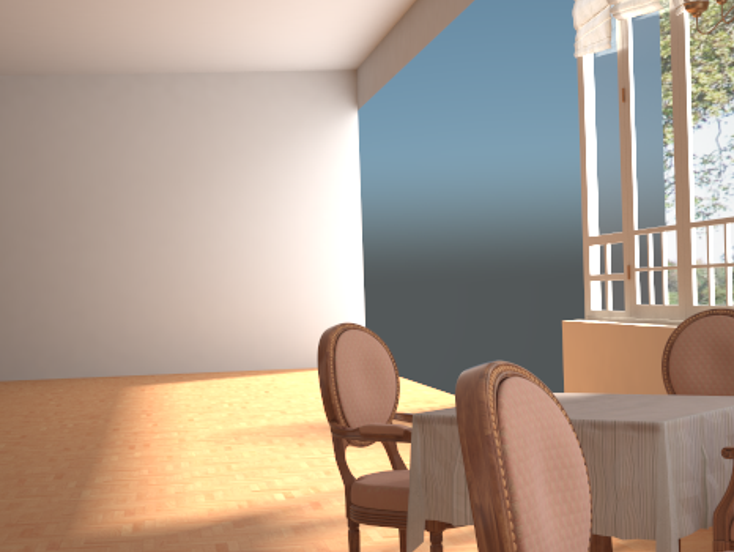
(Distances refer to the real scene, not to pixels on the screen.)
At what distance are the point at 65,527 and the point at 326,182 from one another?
1284 cm

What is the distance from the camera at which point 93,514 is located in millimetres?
6665

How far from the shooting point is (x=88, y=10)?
47.1 feet

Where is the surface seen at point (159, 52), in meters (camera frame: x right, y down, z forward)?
(-2.53, -2.71, 17.04)

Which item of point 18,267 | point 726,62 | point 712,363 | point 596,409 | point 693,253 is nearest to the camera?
point 596,409

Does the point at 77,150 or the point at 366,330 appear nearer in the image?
the point at 366,330

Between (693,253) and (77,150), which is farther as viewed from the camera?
(77,150)

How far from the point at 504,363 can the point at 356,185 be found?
669 inches

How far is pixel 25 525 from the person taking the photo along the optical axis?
21.0 feet

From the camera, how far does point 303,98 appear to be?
18862 mm

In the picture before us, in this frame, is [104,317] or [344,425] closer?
[344,425]

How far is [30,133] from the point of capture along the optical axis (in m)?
18.3

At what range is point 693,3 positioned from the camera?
4.96 m

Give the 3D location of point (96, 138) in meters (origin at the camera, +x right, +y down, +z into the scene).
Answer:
(-3.58, -1.82, 18.46)

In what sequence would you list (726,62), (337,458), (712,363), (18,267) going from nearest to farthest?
(337,458), (712,363), (726,62), (18,267)

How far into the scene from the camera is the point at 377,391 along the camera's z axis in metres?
4.66

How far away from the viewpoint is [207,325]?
18.6m

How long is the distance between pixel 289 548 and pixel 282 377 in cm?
1130

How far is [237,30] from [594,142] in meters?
8.05

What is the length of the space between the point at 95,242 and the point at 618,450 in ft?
50.6

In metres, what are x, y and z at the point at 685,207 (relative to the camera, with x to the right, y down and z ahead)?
(1.60, -0.34, 7.09)

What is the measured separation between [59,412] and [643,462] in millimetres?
9932

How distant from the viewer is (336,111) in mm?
18928
